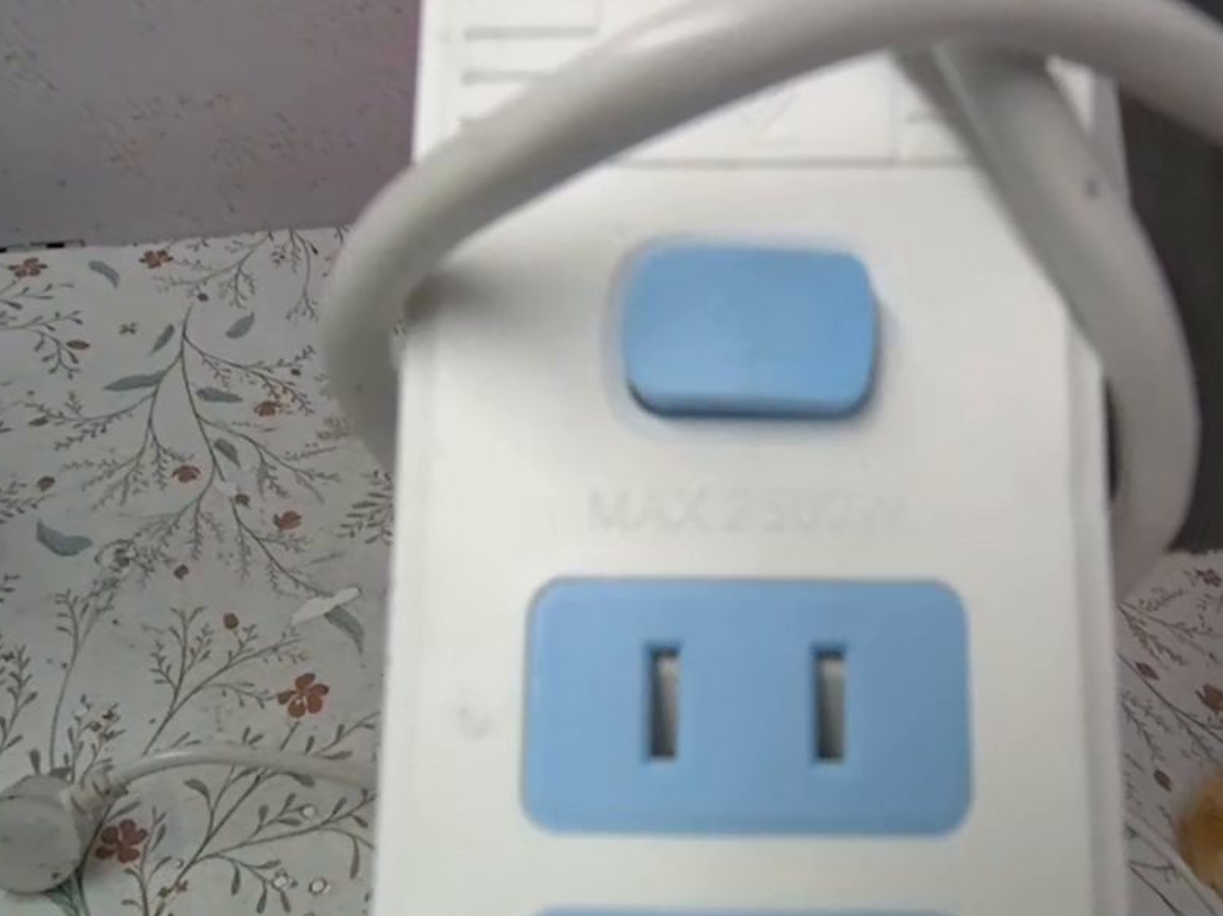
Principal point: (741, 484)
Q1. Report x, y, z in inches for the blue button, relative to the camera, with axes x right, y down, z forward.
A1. (0.0, -0.4, 3.1)

